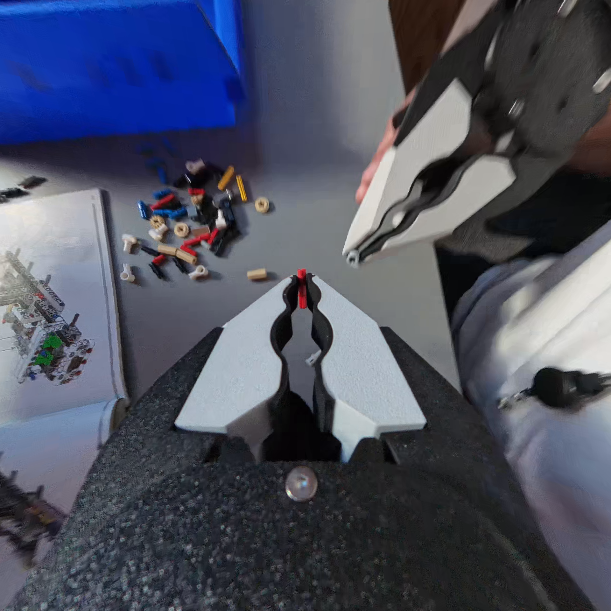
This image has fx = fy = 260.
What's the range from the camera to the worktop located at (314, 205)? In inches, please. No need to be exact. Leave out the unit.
9

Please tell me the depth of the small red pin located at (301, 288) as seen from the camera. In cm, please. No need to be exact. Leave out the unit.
12

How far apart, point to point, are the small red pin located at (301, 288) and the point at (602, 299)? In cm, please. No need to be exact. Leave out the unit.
24

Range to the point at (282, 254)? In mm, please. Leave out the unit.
234

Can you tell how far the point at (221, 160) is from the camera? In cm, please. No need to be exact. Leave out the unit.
24

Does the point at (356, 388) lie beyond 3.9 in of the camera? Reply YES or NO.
NO

